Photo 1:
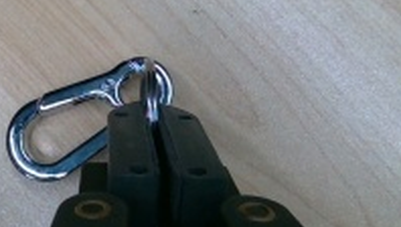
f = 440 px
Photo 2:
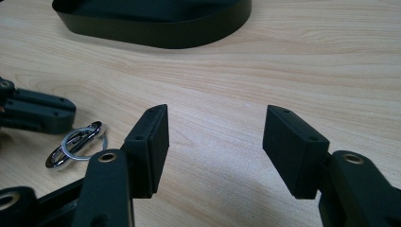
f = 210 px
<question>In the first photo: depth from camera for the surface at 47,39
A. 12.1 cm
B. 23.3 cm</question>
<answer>A. 12.1 cm</answer>
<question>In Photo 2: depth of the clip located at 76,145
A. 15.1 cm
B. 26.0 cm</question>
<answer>A. 15.1 cm</answer>
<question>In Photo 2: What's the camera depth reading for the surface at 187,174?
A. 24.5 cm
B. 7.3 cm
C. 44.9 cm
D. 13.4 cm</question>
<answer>D. 13.4 cm</answer>
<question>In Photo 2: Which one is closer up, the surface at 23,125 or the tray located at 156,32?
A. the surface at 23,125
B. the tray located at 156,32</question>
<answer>A. the surface at 23,125</answer>
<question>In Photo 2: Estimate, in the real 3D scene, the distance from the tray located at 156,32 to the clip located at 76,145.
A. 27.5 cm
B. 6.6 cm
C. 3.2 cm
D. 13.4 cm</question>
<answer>D. 13.4 cm</answer>
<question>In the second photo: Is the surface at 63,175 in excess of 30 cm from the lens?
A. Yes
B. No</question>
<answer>B. No</answer>
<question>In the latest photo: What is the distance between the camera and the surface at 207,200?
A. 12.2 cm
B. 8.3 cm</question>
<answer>A. 12.2 cm</answer>
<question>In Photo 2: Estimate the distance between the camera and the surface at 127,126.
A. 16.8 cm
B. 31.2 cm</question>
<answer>A. 16.8 cm</answer>
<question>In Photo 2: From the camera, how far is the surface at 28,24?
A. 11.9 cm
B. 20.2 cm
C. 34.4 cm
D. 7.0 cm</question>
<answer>C. 34.4 cm</answer>
